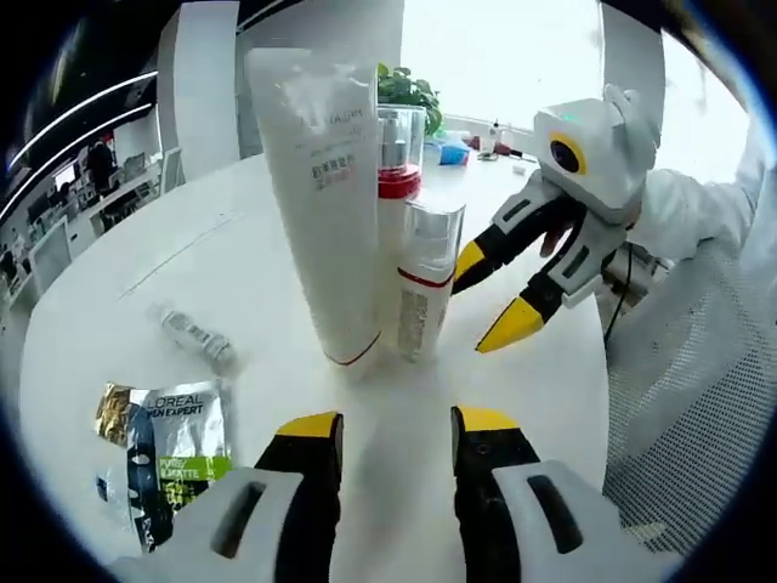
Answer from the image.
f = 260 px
Q: As seen in the photo, which lies farther from the camera: the tube at column 313, row 103 or the small white bottle at column 430, row 248?
A: small white bottle
Q: In the real world, how wide is the small white bottle at column 430, row 248 (cm)?
A: 2.9
